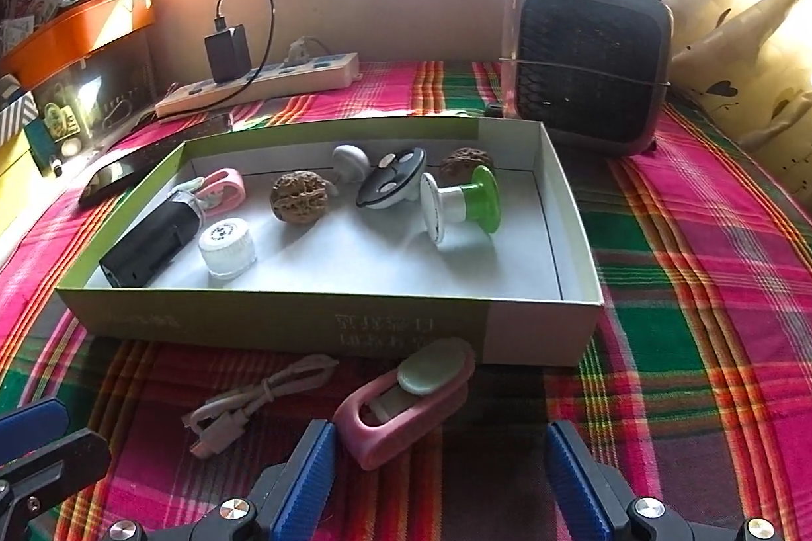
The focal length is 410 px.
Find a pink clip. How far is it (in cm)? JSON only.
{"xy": [372, 443], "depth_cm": 11.1}
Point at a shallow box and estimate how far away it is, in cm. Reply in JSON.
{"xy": [342, 279], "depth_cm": 17.9}
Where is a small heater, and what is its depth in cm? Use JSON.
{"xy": [585, 37], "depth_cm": 20.0}
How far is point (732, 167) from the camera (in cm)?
28.4
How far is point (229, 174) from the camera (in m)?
0.210
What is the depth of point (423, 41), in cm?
44.9
